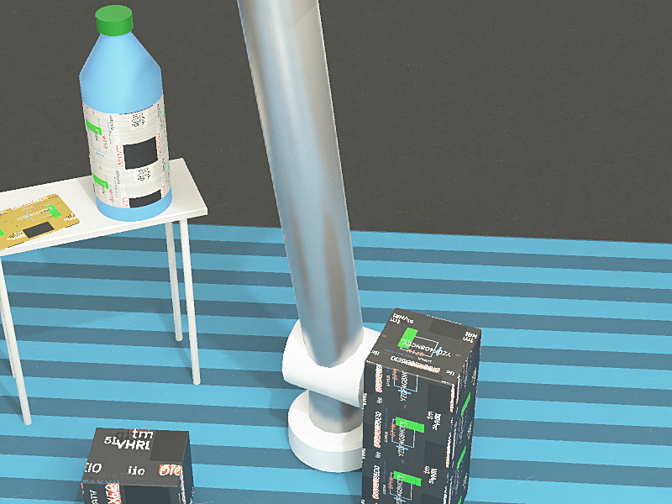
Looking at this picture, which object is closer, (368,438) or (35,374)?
(368,438)

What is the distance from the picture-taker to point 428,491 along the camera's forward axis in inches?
44.30

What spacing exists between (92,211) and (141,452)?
221 millimetres

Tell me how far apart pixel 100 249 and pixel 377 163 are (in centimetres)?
178.9

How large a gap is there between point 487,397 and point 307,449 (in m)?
0.201

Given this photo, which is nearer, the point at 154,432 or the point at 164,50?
the point at 154,432

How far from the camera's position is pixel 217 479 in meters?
1.230

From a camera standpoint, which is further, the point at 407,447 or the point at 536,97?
the point at 536,97

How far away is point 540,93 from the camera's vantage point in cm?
350.9

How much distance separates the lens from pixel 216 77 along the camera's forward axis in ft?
11.723

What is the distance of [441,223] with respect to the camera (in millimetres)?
3050

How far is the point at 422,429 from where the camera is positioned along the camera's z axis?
1085mm

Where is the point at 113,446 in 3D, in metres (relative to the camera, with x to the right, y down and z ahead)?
(-0.192, 0.168, 1.156)

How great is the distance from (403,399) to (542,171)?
221.1 centimetres

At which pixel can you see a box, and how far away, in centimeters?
[139, 467], 113.7 centimeters

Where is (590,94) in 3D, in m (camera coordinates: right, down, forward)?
(0.667, -0.414, 3.506)

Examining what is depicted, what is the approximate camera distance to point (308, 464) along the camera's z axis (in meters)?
1.238

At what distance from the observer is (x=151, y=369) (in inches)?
53.13
